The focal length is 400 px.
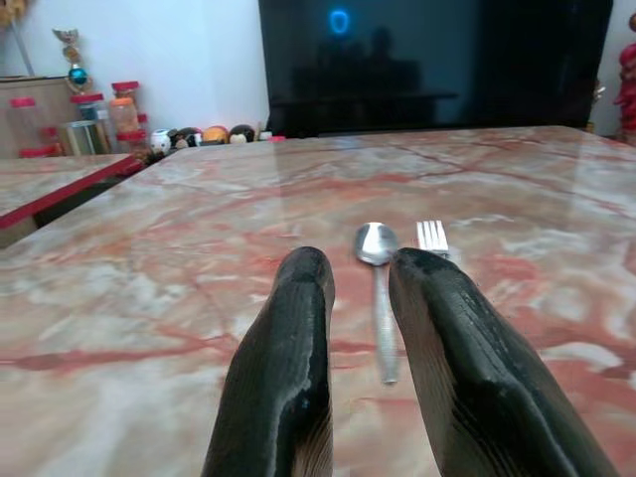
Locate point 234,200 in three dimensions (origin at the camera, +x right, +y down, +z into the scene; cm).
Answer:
(-11.9, -5.2, 56.2)

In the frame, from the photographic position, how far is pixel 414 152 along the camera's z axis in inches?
28.88

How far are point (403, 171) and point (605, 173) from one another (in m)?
0.275

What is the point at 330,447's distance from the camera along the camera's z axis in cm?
7.0

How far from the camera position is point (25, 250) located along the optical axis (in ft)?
1.508

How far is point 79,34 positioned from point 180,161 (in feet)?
3.719

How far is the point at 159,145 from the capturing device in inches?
62.05

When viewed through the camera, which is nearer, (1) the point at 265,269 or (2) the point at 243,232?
(1) the point at 265,269

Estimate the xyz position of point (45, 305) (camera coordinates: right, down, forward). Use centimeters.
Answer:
(-23.6, 5.8, 34.2)

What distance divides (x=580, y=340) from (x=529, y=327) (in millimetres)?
30

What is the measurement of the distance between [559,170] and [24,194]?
86.9 centimetres

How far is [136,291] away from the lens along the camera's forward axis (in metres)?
0.350

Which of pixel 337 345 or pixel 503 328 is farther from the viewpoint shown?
pixel 337 345

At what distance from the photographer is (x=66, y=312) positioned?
329 mm

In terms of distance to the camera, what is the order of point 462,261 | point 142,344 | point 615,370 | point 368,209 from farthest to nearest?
point 368,209 → point 462,261 → point 142,344 → point 615,370

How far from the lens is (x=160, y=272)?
379 mm

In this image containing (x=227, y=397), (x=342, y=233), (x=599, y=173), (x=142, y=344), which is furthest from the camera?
(x=599, y=173)

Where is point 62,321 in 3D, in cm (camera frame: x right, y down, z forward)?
(-20.5, 6.7, 31.8)

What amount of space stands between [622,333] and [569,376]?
0.061 m

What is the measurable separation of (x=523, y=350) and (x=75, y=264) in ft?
1.471

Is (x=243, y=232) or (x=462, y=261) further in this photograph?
(x=243, y=232)

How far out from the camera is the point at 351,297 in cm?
31.4

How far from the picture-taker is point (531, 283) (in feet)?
1.029
